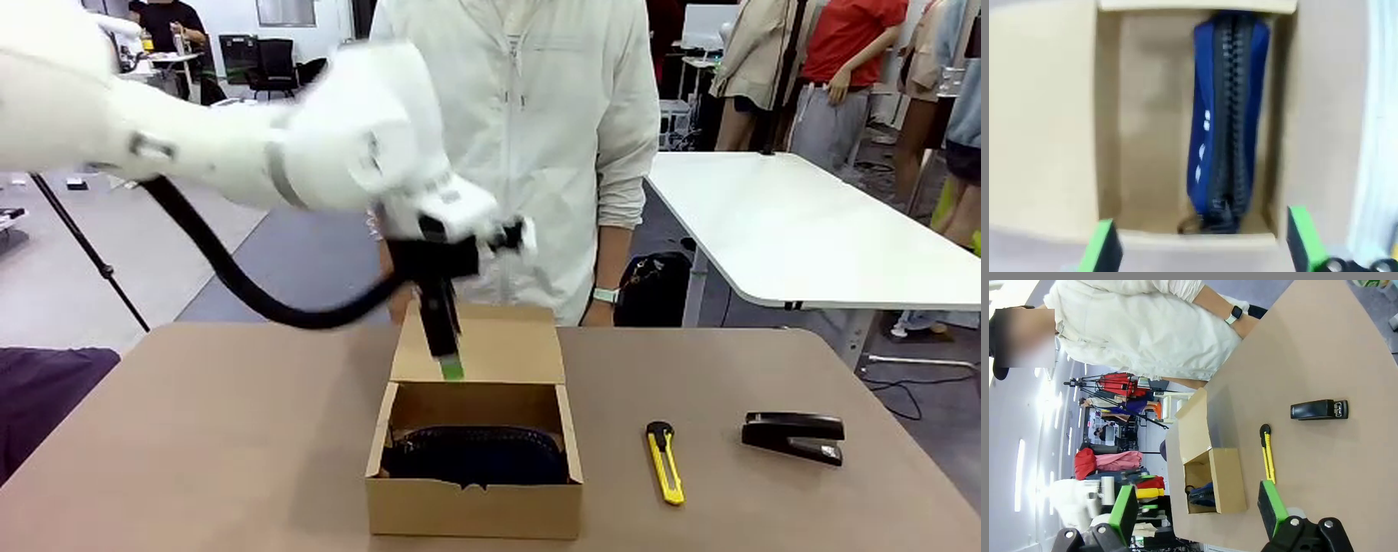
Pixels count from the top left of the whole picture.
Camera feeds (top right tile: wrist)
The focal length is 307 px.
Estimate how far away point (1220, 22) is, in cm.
25.3
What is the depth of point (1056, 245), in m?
0.379
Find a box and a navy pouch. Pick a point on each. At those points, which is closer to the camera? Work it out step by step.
Box: pixel (1147, 114), depth: about 35.3 cm
Navy pouch: pixel (1227, 121), depth: about 26.3 cm
Depths: 26.3 < 35.3
Closer: navy pouch
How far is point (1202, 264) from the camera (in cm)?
38.4
